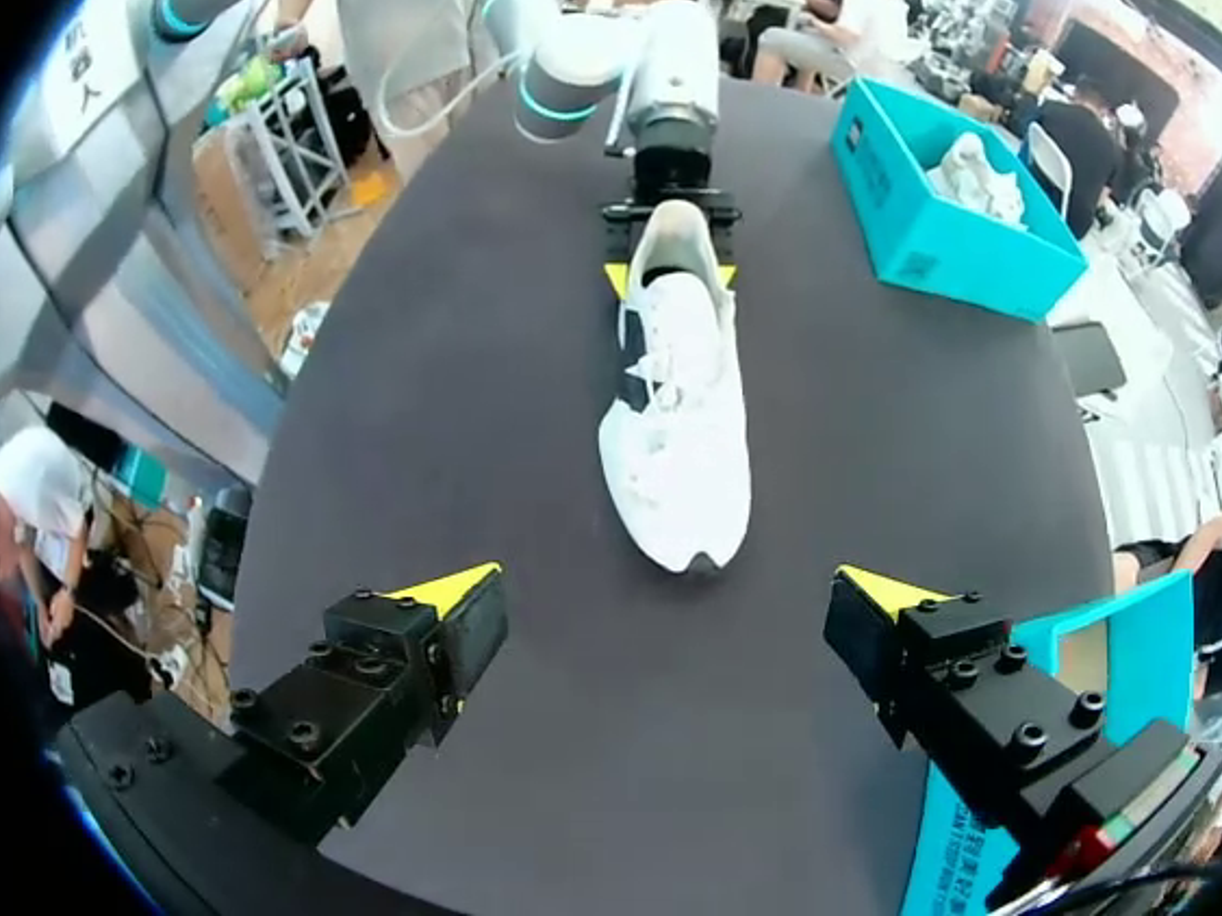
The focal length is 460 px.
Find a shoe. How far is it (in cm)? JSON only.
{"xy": [673, 450], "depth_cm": 30.2}
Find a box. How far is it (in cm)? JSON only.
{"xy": [934, 248], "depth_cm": 43.7}
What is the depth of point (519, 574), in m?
0.32
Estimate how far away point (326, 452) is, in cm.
34.0
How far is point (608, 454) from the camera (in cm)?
34.3
